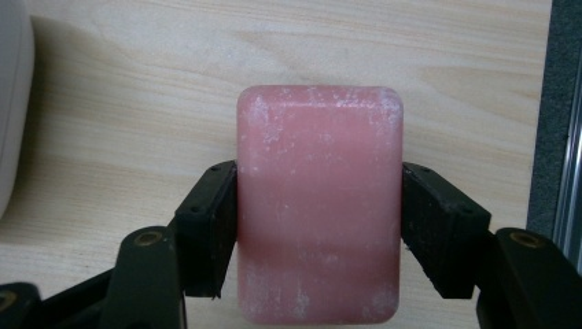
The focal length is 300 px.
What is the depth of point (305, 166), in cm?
7.9
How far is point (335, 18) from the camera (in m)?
0.140
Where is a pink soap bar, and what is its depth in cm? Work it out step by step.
Pixel: (320, 132)
Opposite edges: (239, 205), (400, 205)
Apparent size = 400 - 239 = 161 px
True size ≈ 4.4 cm
Distance = focal length * true size / apparent size = 300 * 4.4 / 161 = 8.2 cm
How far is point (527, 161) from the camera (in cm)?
13.8
